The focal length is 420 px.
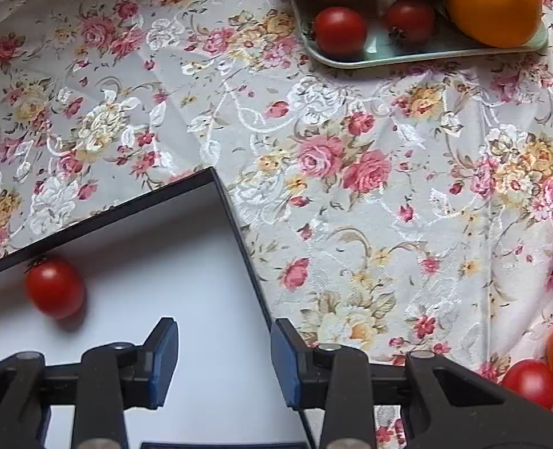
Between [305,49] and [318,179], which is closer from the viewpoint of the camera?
[318,179]

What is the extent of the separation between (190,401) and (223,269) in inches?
2.93

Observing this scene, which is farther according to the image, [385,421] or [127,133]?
[127,133]

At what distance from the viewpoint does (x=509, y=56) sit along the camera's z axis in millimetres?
254

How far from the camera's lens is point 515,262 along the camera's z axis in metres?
0.212

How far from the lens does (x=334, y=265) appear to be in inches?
8.87

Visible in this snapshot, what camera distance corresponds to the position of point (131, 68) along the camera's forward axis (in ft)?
0.942

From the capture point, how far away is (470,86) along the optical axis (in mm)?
247

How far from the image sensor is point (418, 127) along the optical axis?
9.56 inches

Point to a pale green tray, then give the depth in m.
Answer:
(386,50), 0.259 m

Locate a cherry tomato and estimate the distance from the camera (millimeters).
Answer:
(529,383), 171 millimeters

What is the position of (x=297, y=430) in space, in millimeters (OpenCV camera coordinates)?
(13, 105, 200)

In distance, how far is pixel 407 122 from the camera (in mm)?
245

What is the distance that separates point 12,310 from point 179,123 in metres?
0.166

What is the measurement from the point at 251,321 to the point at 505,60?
24.3 centimetres

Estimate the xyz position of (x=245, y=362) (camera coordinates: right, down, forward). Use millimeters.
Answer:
(-15, 71, 213)

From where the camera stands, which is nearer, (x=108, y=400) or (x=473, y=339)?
(x=108, y=400)

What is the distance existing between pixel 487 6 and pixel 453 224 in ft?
0.439

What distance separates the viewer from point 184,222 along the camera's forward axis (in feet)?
0.779
